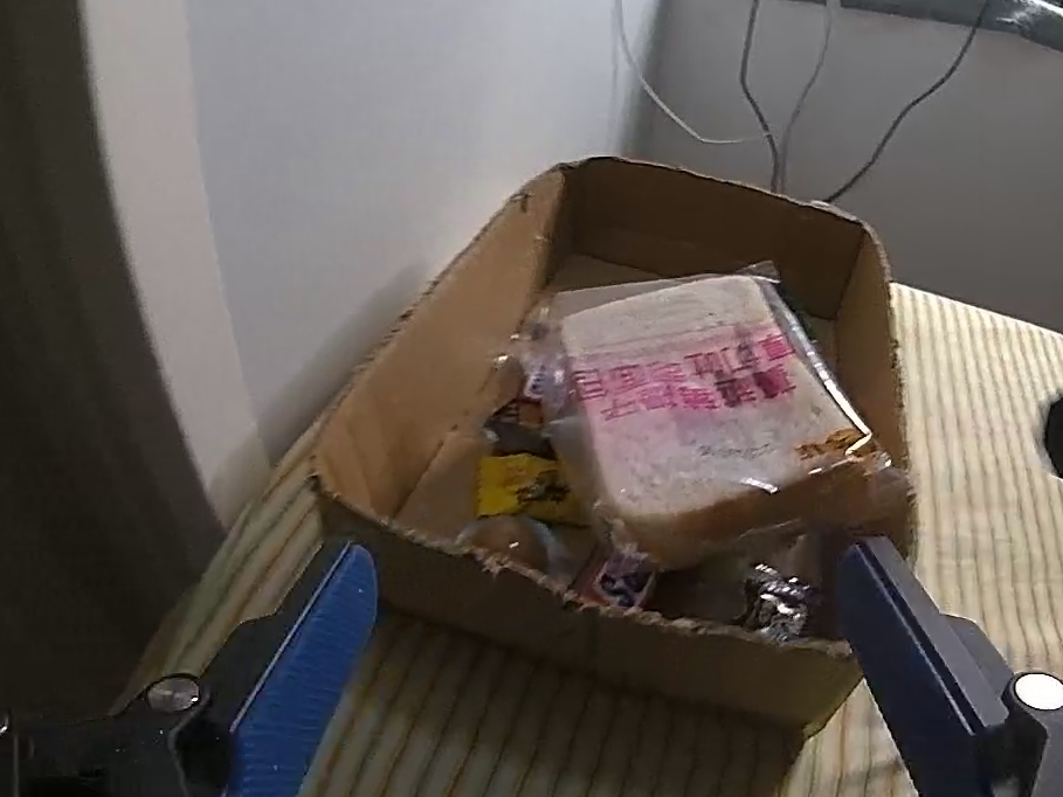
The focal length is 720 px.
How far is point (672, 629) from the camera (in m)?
0.162
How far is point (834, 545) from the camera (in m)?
0.244
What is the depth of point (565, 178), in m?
0.370
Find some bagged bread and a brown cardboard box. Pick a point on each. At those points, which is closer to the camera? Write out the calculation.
Bagged bread: at (702, 424), depth ≈ 21.6 cm
Brown cardboard box: at (598, 219), depth ≈ 39.5 cm
Comparison: 21.6 < 39.5
Closer to the camera: bagged bread
